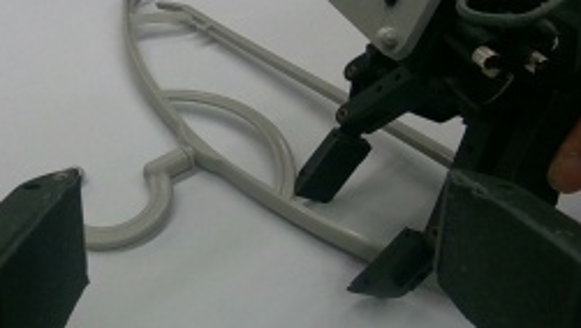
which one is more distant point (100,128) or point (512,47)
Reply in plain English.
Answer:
I think point (100,128).
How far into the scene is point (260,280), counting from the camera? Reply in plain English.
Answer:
230 mm.
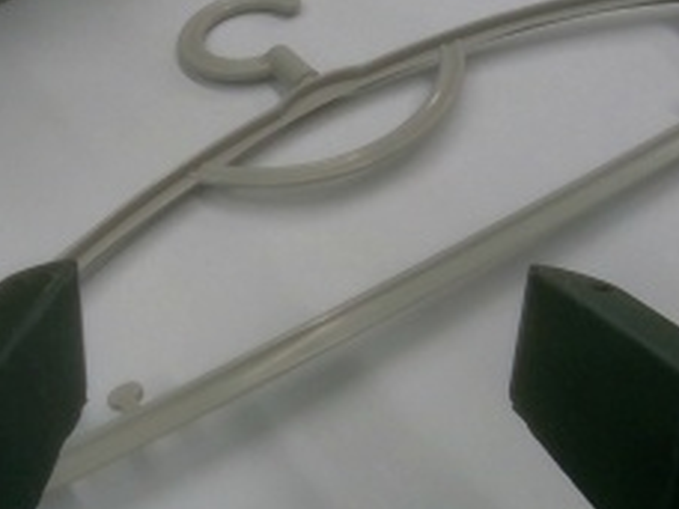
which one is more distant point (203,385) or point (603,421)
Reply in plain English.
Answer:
I think point (203,385).
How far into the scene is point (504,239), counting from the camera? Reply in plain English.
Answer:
213 mm.
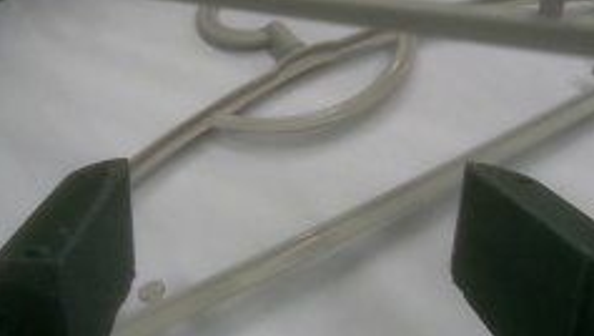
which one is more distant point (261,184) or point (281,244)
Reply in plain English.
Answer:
I think point (261,184).
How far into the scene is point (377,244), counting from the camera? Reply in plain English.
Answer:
229 mm.
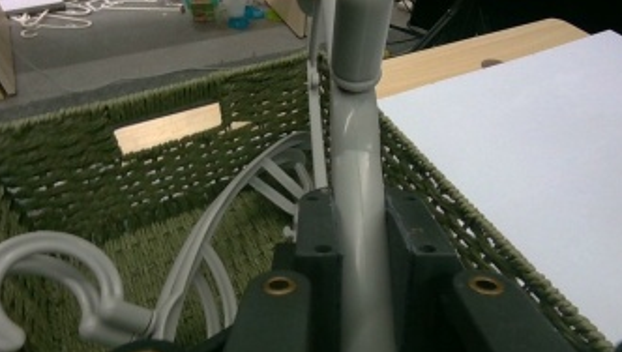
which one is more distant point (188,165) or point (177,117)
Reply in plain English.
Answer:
I think point (177,117).
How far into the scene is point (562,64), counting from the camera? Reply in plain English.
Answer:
579 mm.
